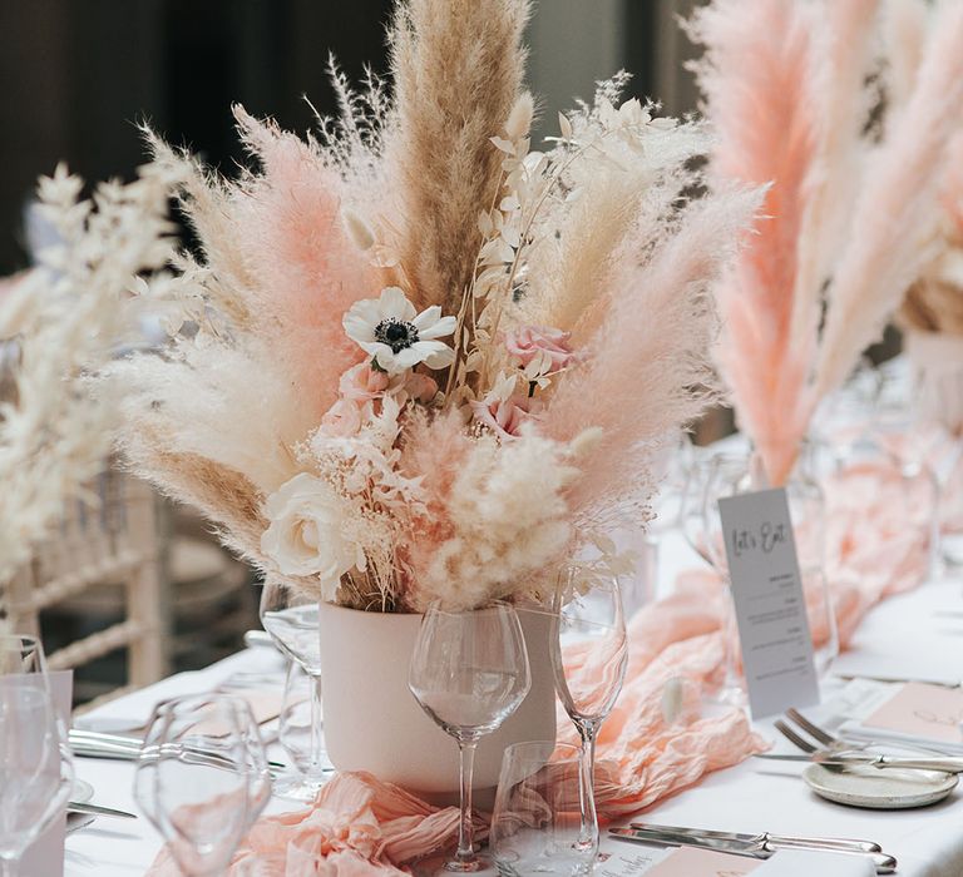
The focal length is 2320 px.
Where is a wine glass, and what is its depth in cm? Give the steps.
Location: (468, 688)
Opposite edges: (463, 871), (473, 610)
Span in pixels = √((473 - 463)² + (871 - 610)²) = 261 px
Actual span ≈ 18.6 cm
Depth = focal length × actual span / span in pixels = 2320 × 18.6 / 261 = 165.3 cm
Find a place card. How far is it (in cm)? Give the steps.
Location: (769, 601)
Opposite edges: (751, 494), (784, 709)
Span in pixels = √((784 - 751)² + (709 - 494)²) = 218 px
Actual span ≈ 20.2 cm
Depth = focal length × actual span / span in pixels = 2320 × 20.2 / 218 = 215.0 cm
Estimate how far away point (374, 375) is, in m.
1.723
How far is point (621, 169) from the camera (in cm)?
177.0
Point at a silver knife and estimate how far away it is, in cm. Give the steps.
Location: (744, 846)
Opposite edges: (608, 831), (894, 861)
Span in pixels = √((894 - 608)² + (861 - 831)²) = 288 px
Actual span ≈ 21.7 cm
Depth = focal length × actual span / span in pixels = 2320 × 21.7 / 288 = 174.8 cm
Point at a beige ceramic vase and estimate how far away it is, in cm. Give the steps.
Location: (399, 718)
Opposite edges: (321, 683), (554, 736)
Span in pixels = √((554 - 321)² + (736 - 683)²) = 239 px
Actual span ≈ 18.1 cm
Depth = focal length × actual span / span in pixels = 2320 × 18.1 / 239 = 175.7 cm
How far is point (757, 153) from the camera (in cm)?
237.6
